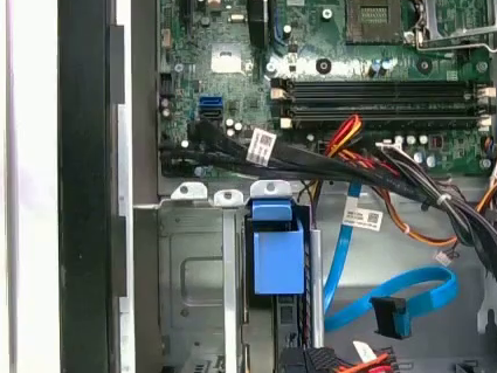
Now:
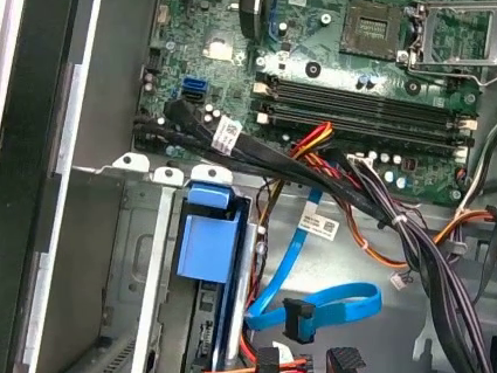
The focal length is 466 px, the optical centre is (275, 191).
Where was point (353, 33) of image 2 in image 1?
[356, 23]
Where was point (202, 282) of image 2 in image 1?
[279, 296]
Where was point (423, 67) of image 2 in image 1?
[431, 44]
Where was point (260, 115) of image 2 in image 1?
[282, 120]
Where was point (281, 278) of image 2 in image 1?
[336, 277]
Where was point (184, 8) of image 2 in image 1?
[185, 28]
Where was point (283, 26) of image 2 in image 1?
[287, 28]
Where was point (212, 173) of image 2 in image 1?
[270, 188]
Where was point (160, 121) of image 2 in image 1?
[184, 144]
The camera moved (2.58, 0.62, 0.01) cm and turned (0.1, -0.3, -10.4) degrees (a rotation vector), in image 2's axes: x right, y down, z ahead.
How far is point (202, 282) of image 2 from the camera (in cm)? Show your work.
Same point in image 1: (279, 296)
Lens distortion: small
Corrected for the turn = (279, 296) rotated by (-0.1, 0.3, 10.4) degrees = (262, 296)
Shift in x = 262 - 202 = 60 px
Pixels from centre = 262 - 275 = -13 px
Depth = (focal length * move right - pixels from centre * move ahead) / shift = (466 * 2.58 - (-13) * 0.01) / 60 = (1202.28 - (-0.13)) / 60 = 1202.41 / 60 = 20.0 cm
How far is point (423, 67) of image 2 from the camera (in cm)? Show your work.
Same point in image 1: (431, 44)
Lens distortion: small
Corrected for the turn = (431, 44) rotated by (-0.1, 0.3, 10.4) degrees = (458, 75)
Shift in x = 458 - 423 = 35 px
Pixels from centre = 458 - 275 = 183 px
Depth = (focal length * move right - pixels from centre * move ahead) / shift = (466 * 2.58 - 183 * 0.01) / 35 = (1202.28 - 1.83) / 35 = 1200.45 / 35 = 34.3 cm
